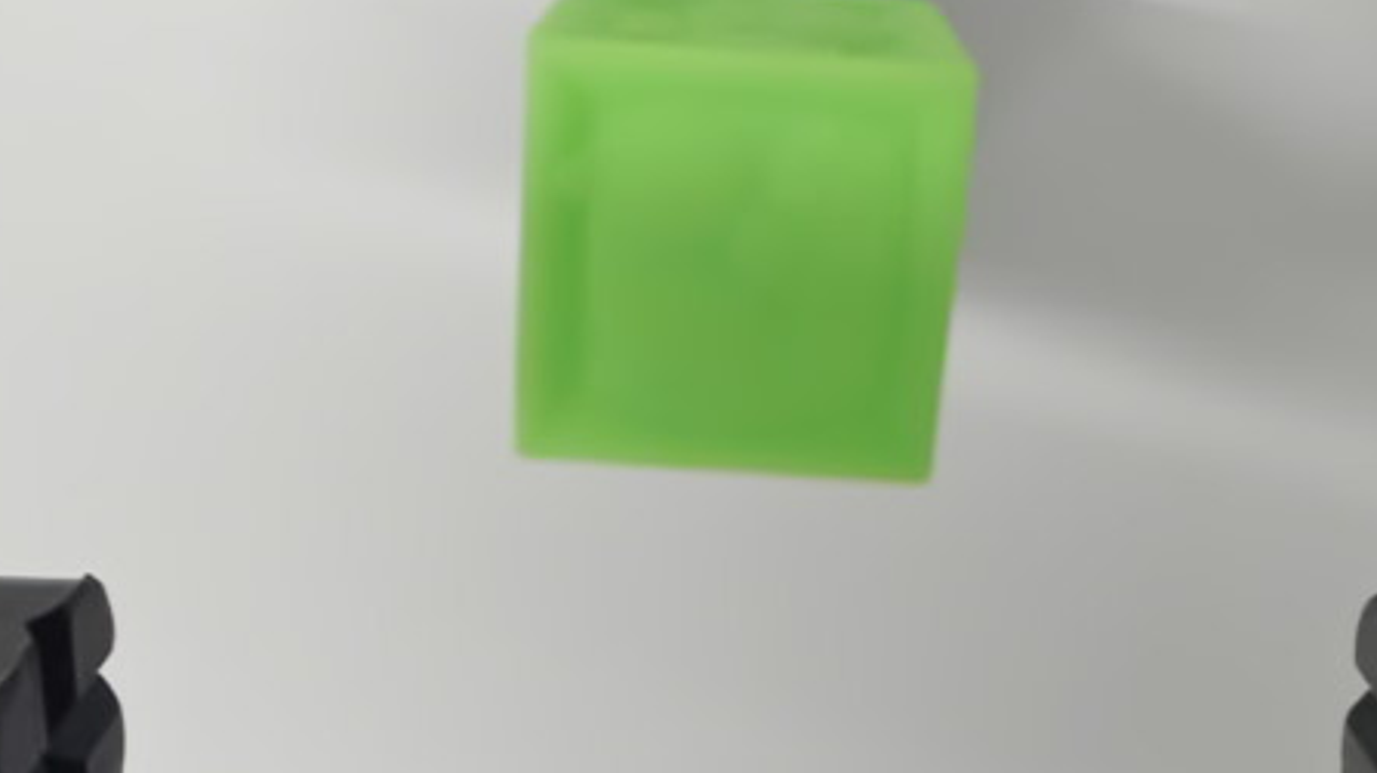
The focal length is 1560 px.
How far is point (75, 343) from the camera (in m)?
0.308
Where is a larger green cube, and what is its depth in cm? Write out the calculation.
Pixel: (747, 152)
Opposite edges: (524, 210), (960, 241)
Span in pixels = sqrt((960 - 524)^2 + (241 - 210)^2) = 437 px
True span ≈ 5.4 cm
Depth = focal length * true span / span in pixels = 1560 * 5.4 / 437 = 19.3 cm
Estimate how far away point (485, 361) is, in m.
0.308
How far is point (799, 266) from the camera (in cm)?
19.2
